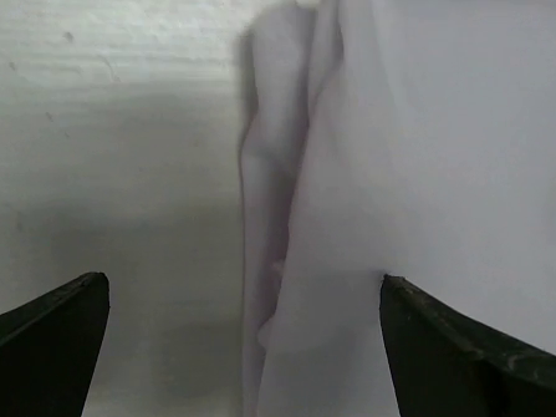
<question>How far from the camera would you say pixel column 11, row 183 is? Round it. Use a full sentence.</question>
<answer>The estimated depth of pixel column 11, row 183 from the camera is 17cm.</answer>
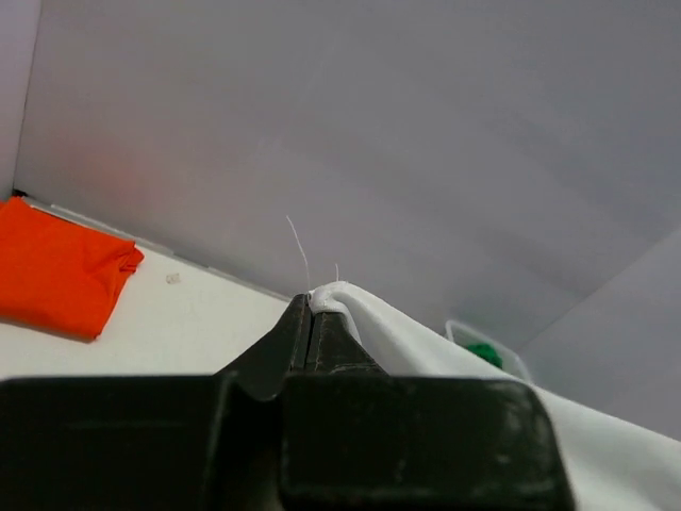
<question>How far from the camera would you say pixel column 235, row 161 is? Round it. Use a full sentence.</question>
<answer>The estimated depth of pixel column 235, row 161 from the camera is 74cm.</answer>
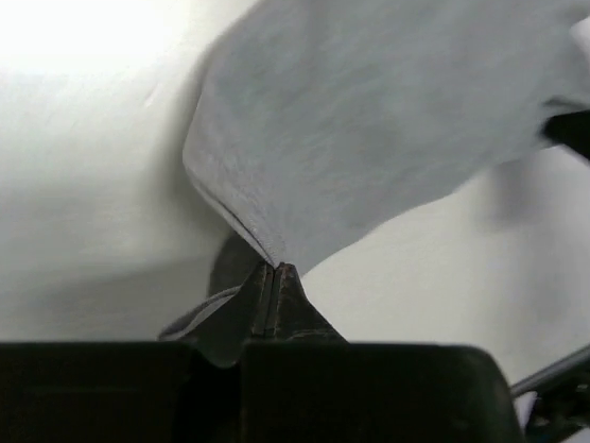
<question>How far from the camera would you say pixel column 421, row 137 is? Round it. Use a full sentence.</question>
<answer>The estimated depth of pixel column 421, row 137 from the camera is 24cm.</answer>
